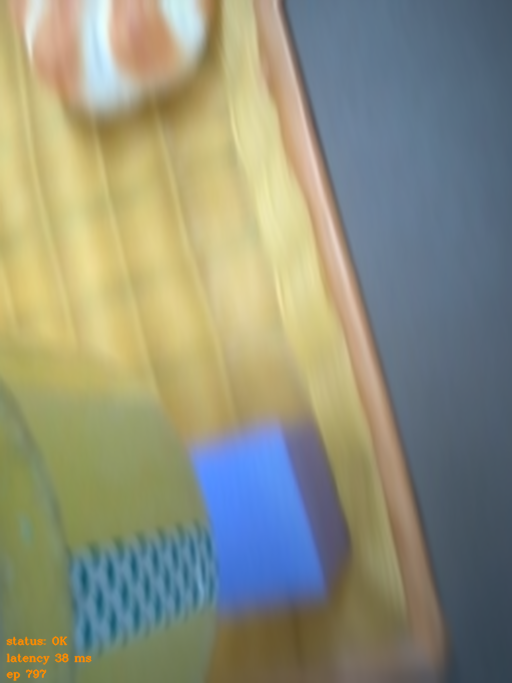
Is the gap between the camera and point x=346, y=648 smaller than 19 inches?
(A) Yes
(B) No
(A)
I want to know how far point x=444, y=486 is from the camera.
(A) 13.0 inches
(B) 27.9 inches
(A)
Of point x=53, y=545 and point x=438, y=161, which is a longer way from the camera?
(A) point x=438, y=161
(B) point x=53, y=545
(A)
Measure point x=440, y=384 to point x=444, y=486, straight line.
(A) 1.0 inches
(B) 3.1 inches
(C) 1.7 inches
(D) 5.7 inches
(C)
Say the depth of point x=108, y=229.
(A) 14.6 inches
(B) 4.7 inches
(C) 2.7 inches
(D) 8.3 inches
(A)
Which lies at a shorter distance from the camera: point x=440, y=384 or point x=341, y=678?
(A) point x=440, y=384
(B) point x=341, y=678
(B)
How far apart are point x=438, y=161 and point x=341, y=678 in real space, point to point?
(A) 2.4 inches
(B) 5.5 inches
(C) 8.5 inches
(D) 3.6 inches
(C)
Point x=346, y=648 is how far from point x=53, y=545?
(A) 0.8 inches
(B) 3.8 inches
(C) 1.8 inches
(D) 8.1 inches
(D)
